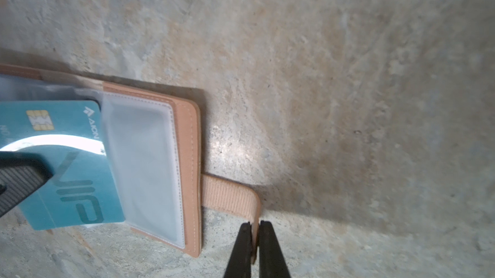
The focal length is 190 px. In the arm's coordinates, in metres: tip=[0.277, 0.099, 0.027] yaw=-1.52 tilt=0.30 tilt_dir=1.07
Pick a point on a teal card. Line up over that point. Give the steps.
Teal card: pixel (53, 129)
Where the gripper would land: (260, 213)
Error right in the picture ≈ -0.123 m
Error up in the picture ≈ 0.042 m
Picture right, in the arm's axes = (cos(yaw), sin(yaw)) = (cos(-1.52), sin(-1.52)) = (0.051, -0.999)
Picture up, in the arm's axes = (-sin(yaw), cos(yaw)) = (0.999, 0.051)
Move = error right · picture right + error up · picture up = -0.123 · (0.051, -0.999) + 0.042 · (0.999, 0.051) = (0.036, 0.125) m
New position = tip + move = (0.277, 0.099) + (0.036, 0.125) = (0.313, 0.224) m
Length of the move = √(0.036² + 0.125²) = 0.130 m
Lined up already (within 0.02 m)? 0.130 ≥ 0.02, so no
